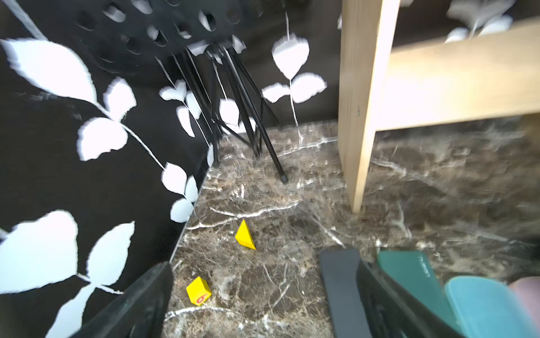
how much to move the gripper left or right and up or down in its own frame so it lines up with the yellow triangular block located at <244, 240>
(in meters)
It's 0.040 meters to the left and 0.208 meters down in the gripper's frame.
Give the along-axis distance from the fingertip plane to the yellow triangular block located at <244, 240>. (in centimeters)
21.0 centimeters along the approach axis.
